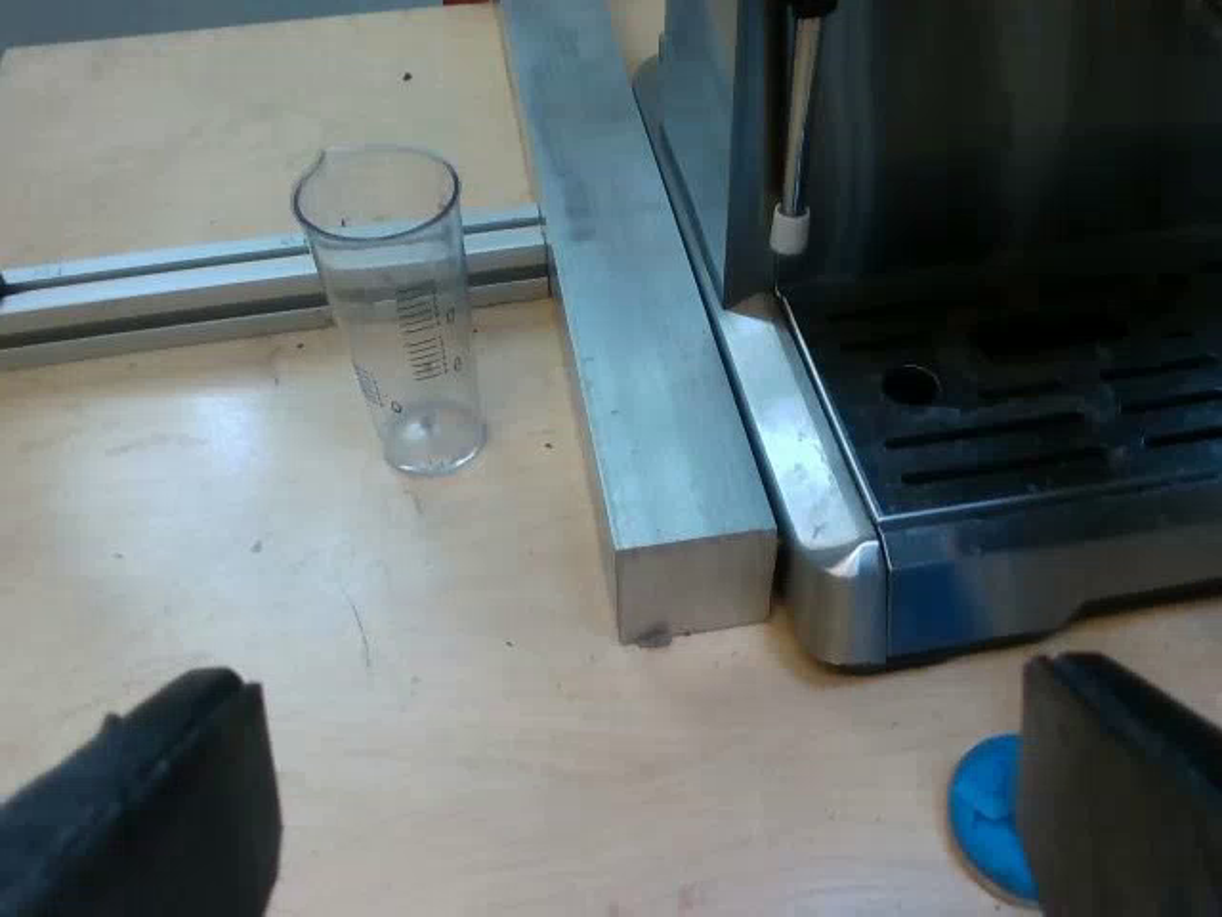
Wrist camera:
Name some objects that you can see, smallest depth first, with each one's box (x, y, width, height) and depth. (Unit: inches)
blue round object: [947, 734, 90, 172]; 13.0 in
silver metal bar: [781, 17, 40, 199]; 13.1 in
silver metal bar: [500, 0, 277, 642]; 13.7 in
clear plastic measuring cup: [292, 145, 193, 329]; 15.6 in
espresso machine: [636, 0, 586, 669]; 16.5 in
silver metal bar: [0, 208, 550, 161]; 18.8 in
silver metal bar: [0, 204, 540, 90]; 19.1 in

